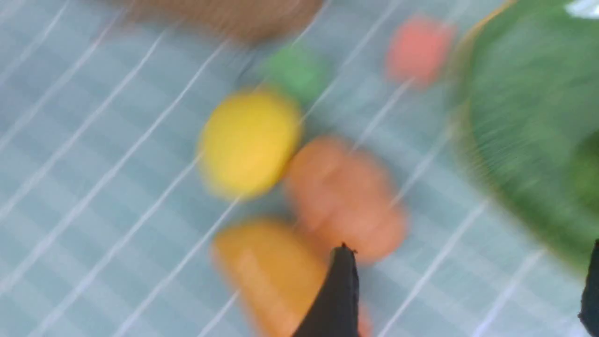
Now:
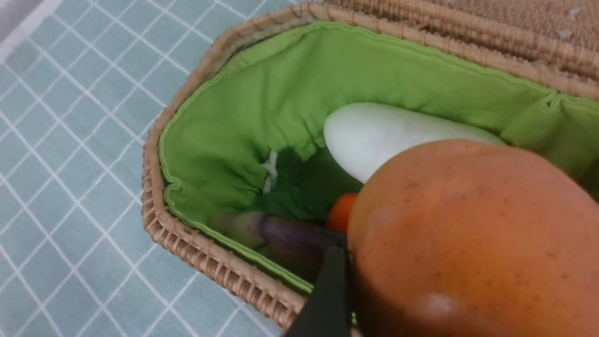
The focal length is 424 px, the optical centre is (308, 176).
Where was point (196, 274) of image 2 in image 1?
out of view
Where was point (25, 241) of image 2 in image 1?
out of view
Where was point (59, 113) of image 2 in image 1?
out of view
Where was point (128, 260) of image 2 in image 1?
out of view
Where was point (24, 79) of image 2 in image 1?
out of view
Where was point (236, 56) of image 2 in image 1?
out of view
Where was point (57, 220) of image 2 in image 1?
out of view
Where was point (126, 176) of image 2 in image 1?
out of view
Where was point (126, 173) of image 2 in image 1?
out of view
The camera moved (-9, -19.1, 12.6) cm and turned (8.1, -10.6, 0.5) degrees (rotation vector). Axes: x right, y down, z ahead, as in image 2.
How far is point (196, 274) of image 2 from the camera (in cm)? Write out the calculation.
In image 1: out of view, so can't triangulate
Estimated depth ≈ 32.3 cm
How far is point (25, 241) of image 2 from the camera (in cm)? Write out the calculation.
In image 1: out of view, so can't triangulate
Estimated depth ≈ 39.3 cm
